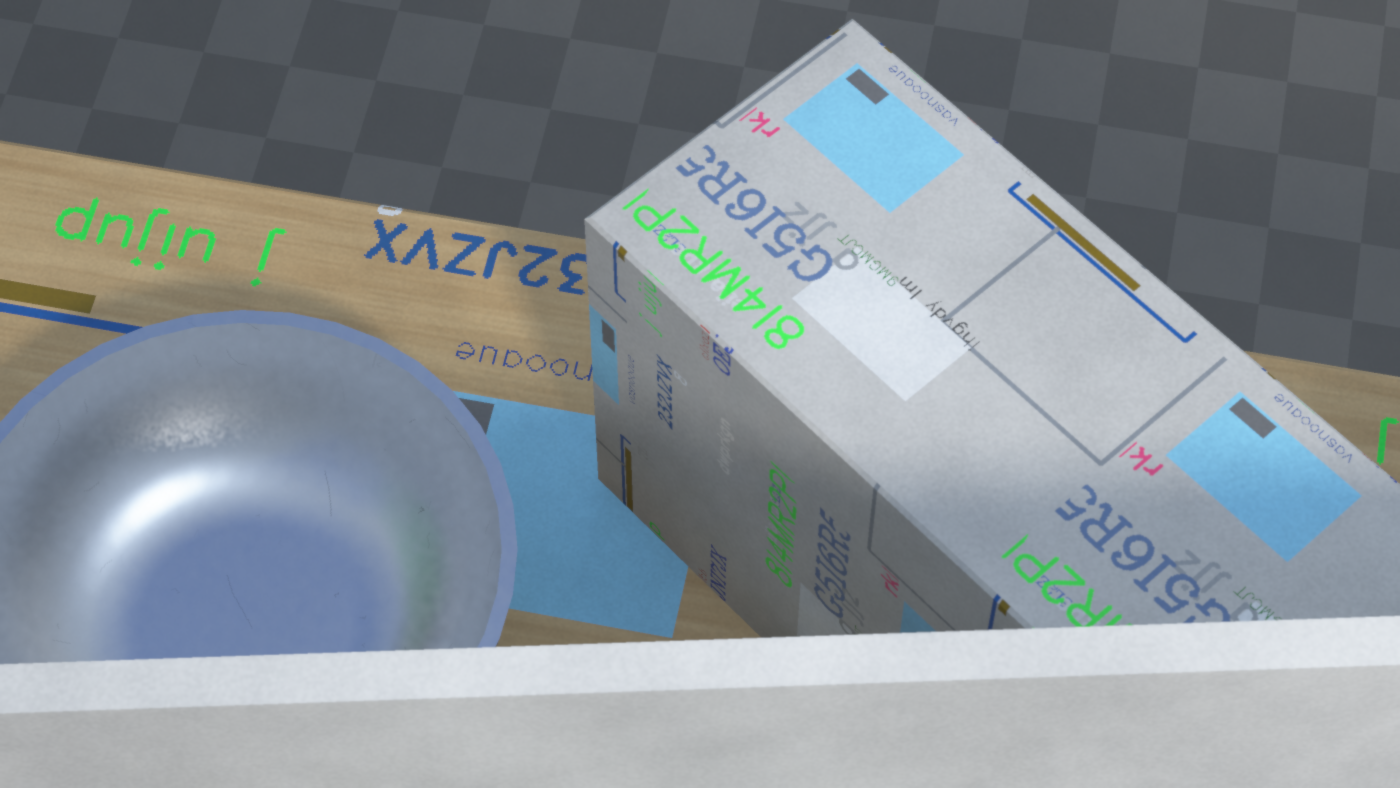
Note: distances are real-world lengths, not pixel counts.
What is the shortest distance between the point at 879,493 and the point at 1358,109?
4.022 feet

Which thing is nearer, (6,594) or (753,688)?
(753,688)

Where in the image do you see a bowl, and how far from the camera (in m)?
(248, 500), 0.624 m

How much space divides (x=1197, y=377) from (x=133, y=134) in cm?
122.0

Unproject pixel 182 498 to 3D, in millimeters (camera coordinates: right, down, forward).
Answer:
(-104, 21, 624)

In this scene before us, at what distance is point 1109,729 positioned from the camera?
0.437 m

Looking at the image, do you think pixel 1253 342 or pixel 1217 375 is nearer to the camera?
pixel 1217 375

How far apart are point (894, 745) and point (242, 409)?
0.225m

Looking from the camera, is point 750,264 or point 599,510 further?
point 599,510

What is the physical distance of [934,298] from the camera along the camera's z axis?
54.0 cm

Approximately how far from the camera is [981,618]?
0.520 m

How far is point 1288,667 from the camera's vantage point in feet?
1.386

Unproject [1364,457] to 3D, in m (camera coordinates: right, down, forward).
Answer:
(0.112, 0.011, 0.524)

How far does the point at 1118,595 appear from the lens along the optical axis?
1.675ft

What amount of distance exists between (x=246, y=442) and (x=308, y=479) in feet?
0.048

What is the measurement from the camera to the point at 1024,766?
17.61 inches

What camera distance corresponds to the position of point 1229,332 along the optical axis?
5.304 ft

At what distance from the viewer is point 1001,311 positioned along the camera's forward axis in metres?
0.539
